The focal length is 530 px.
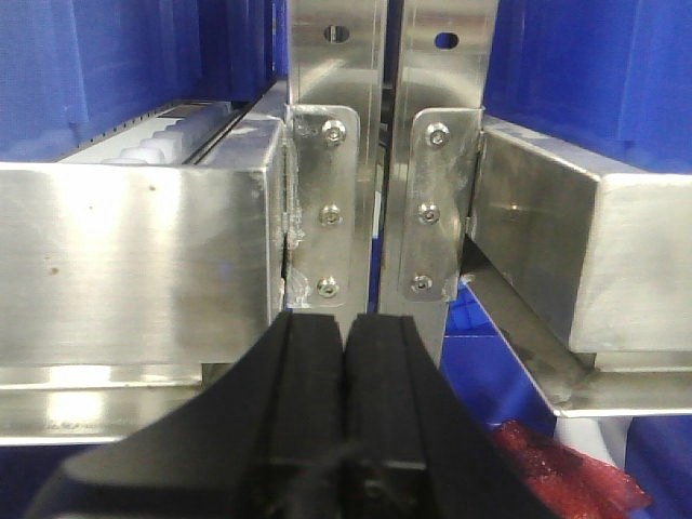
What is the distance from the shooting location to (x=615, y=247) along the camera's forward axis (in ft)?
0.65

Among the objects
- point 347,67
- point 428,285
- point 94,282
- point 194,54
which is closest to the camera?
point 94,282

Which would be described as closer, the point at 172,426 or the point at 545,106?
the point at 172,426

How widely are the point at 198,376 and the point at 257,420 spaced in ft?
0.47

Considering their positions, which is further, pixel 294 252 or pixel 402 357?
pixel 294 252

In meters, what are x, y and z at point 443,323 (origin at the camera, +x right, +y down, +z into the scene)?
(0.077, 0.062, 0.374)

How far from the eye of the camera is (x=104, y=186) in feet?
0.55

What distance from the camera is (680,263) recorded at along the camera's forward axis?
0.20 m

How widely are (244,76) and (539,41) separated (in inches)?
12.81

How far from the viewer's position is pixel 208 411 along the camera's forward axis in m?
0.07

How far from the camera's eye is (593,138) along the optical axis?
0.31 metres

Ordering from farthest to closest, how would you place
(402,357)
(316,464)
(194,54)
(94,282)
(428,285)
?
1. (194,54)
2. (428,285)
3. (94,282)
4. (402,357)
5. (316,464)

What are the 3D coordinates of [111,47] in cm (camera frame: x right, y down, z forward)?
(-14.5, -12.4, 35.3)

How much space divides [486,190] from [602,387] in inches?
5.24

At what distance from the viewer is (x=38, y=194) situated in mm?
169

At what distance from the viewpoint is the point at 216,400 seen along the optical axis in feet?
0.25

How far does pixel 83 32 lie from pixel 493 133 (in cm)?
23.6

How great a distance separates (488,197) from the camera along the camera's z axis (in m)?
0.31

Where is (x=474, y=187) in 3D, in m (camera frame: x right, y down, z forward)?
(0.084, -0.029, 0.319)

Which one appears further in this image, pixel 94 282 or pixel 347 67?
pixel 347 67

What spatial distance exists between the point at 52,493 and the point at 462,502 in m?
0.04

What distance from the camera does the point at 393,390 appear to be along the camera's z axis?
8.4 cm

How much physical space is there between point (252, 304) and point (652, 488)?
0.92 meters
